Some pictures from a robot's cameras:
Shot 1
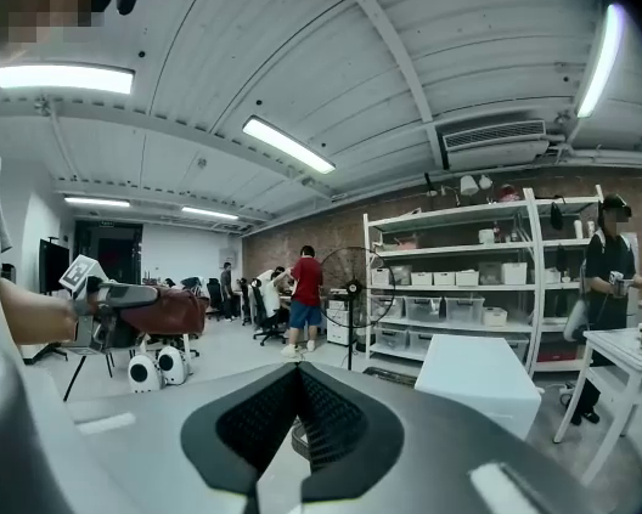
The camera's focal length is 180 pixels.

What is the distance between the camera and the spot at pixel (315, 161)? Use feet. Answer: about 6.7 feet
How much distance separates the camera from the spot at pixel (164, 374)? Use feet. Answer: about 4.2 feet
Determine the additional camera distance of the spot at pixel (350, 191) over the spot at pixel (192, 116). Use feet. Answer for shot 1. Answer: about 6.2 feet
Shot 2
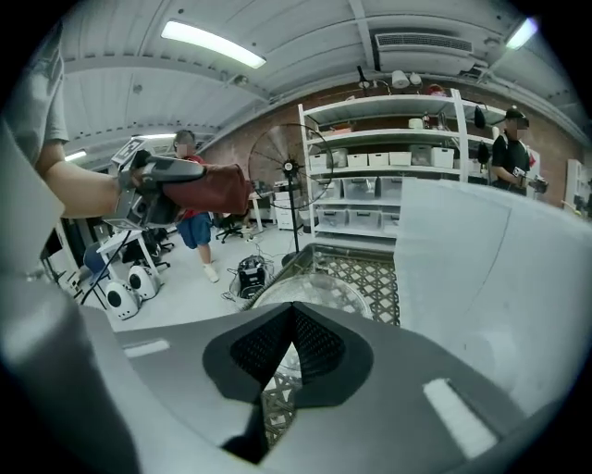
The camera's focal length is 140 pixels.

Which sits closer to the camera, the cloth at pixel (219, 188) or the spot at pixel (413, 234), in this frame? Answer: the cloth at pixel (219, 188)
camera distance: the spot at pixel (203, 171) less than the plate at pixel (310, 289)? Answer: yes
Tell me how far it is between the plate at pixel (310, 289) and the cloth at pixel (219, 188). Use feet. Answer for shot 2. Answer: about 1.0 feet
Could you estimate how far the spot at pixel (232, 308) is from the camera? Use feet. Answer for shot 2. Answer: about 3.6 feet
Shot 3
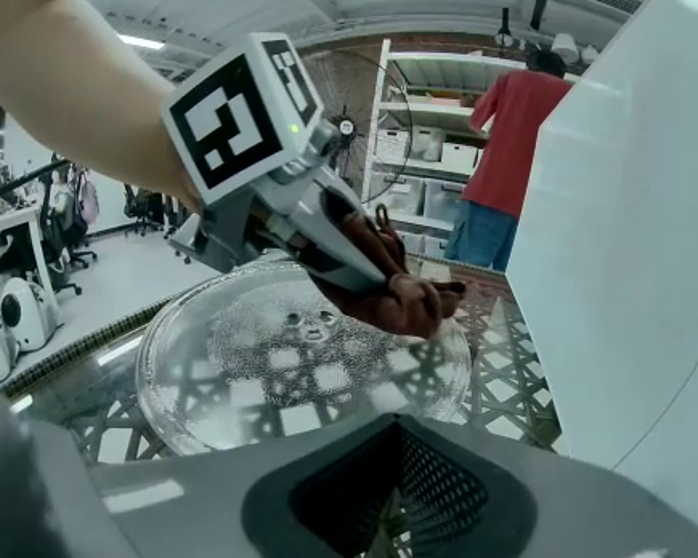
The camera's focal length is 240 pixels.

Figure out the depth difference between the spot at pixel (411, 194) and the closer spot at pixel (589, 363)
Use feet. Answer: about 5.6 feet
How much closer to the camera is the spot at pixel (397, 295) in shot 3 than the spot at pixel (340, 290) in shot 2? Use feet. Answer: 0.5 feet
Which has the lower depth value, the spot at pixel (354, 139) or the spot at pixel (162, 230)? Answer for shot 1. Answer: the spot at pixel (354, 139)
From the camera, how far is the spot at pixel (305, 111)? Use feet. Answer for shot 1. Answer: about 5.6 feet
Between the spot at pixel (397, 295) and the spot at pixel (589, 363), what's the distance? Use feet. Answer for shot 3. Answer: about 0.4 feet
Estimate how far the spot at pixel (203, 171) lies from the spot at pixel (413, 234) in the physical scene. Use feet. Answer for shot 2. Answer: about 1.2 feet
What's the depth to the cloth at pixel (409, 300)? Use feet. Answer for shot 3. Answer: about 0.5 feet
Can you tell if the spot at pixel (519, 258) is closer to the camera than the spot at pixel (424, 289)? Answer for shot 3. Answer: no
